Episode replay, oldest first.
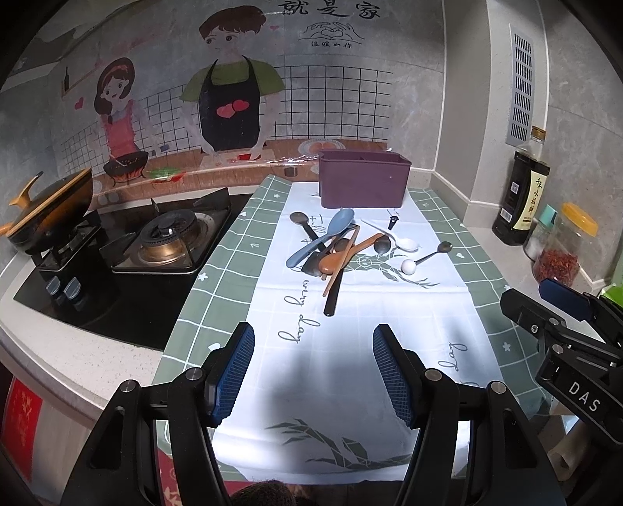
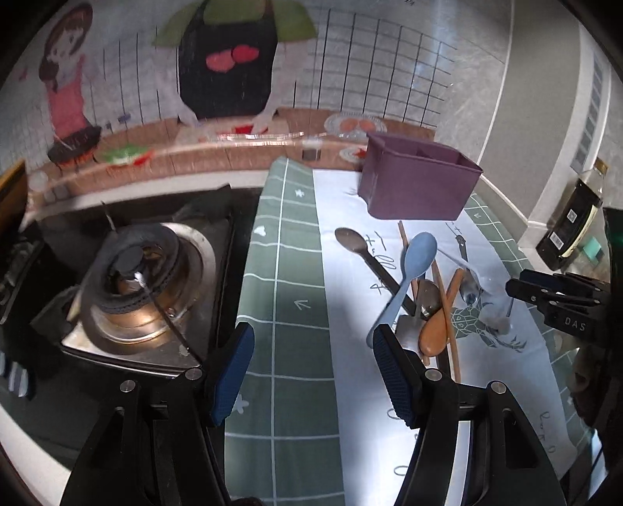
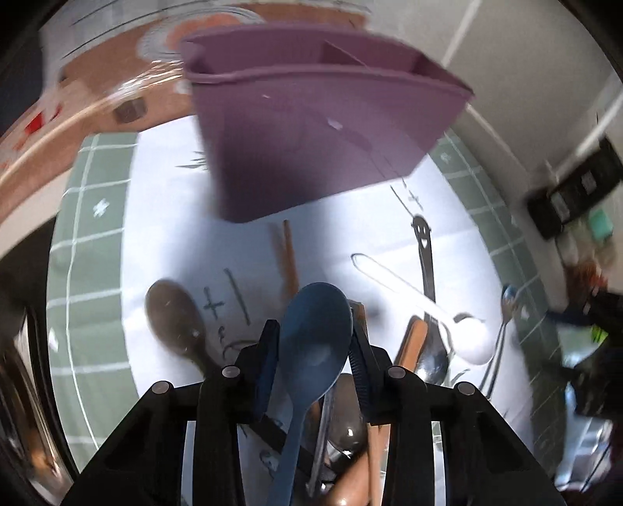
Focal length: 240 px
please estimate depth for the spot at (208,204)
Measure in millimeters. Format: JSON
{"result_mm": 155}
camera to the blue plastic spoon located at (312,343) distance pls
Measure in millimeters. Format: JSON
{"result_mm": 107}
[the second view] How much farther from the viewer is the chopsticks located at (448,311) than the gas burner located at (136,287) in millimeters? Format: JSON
{"result_mm": 35}
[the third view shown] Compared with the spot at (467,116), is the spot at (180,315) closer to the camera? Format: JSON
{"result": true}
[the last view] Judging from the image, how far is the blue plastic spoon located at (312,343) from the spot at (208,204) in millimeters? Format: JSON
{"result_mm": 118}
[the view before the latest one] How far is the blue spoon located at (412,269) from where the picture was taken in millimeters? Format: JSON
{"result_mm": 253}
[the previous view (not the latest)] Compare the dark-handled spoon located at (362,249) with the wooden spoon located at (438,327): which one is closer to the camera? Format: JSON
{"result": "wooden spoon"}
